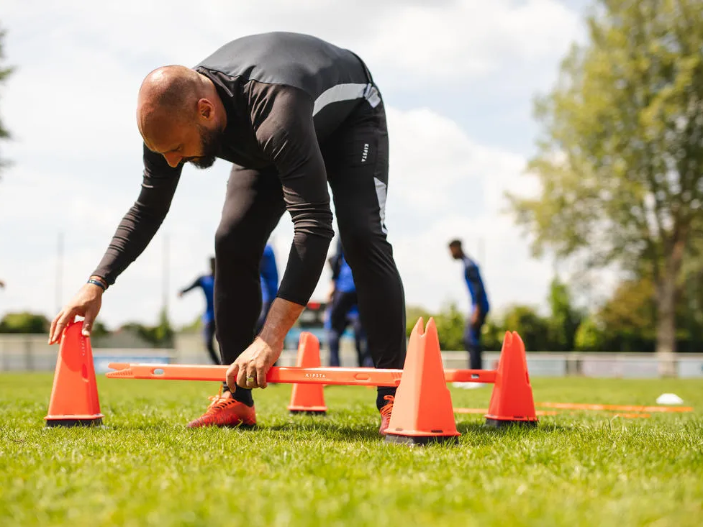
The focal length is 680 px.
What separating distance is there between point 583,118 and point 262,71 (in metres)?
27.6

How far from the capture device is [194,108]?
291 cm

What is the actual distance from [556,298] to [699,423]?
29.8 meters

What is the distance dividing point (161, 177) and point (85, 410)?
4.20ft

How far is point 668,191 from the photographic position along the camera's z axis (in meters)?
28.6

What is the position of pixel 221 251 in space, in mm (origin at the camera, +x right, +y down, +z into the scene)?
(-702, -66, 3647)

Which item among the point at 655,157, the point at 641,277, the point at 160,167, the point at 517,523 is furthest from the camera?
the point at 641,277

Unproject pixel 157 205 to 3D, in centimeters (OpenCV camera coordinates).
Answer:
(-106, -32, 371)

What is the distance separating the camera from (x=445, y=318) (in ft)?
105

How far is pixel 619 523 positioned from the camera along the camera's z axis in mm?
1547

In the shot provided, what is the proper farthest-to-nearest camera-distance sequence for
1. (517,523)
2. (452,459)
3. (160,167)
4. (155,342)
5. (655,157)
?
(155,342) > (655,157) > (160,167) > (452,459) > (517,523)

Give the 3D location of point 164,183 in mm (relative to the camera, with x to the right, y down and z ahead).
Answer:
(-1009, -431, 3649)

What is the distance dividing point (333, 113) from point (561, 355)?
91.4 feet

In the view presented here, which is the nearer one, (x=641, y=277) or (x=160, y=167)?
(x=160, y=167)

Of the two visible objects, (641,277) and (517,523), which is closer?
(517,523)

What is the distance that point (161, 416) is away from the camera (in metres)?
4.26

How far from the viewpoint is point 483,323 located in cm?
1166

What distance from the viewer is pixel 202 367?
309 centimetres

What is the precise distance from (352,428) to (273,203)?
4.24 ft

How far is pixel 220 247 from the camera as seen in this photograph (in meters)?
3.64

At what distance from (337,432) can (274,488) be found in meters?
1.56

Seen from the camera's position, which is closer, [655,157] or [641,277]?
[655,157]

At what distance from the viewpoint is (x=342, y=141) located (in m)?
3.49
